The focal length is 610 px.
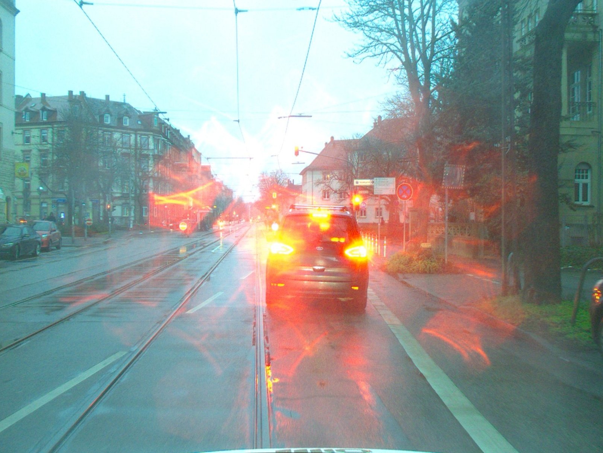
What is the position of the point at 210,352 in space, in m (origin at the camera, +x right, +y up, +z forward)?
(-1.07, -1.40, 7.14)

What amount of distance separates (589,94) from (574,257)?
420 inches

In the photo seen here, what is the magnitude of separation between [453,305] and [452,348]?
4.71m

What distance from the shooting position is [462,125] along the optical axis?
26137 millimetres

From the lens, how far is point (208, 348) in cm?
735

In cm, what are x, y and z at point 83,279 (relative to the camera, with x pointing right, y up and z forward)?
(-573, -132, 1587)

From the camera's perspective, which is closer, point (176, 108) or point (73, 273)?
point (73, 273)

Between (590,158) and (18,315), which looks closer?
(18,315)

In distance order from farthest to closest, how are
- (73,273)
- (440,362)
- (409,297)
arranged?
(73,273) → (409,297) → (440,362)

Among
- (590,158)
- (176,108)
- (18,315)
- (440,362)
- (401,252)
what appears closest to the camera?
(440,362)

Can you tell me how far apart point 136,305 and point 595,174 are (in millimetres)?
22478

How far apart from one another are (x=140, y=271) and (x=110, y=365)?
46.0m

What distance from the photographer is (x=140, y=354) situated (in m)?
6.92

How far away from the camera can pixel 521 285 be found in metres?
11.6

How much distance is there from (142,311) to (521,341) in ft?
19.7

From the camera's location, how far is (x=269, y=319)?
9.98 metres

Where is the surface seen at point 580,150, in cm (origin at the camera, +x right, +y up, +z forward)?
(1218, 316, 2670)

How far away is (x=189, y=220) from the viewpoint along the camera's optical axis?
52427 millimetres

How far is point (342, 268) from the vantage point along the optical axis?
10323 mm

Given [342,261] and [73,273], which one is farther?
[73,273]

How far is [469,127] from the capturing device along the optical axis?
79.0 ft

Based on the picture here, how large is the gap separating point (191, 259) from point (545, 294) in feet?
144

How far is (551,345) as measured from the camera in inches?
330
